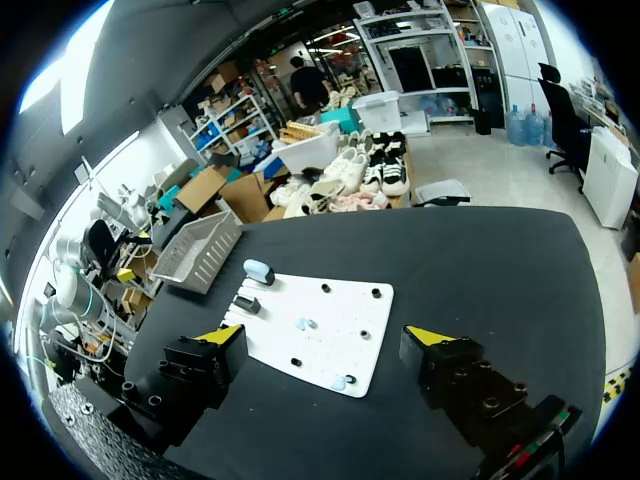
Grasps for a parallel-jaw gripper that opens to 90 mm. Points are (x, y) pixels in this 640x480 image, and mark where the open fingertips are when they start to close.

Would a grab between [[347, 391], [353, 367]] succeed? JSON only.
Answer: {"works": true}

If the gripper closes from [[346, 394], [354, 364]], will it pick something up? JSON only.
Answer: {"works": true}

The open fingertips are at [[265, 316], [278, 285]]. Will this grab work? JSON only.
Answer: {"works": false, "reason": "slips"}

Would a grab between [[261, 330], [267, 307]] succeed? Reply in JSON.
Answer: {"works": false, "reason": "finger_hits_object"}

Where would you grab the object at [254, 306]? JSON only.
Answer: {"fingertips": [[244, 322], [258, 293]]}

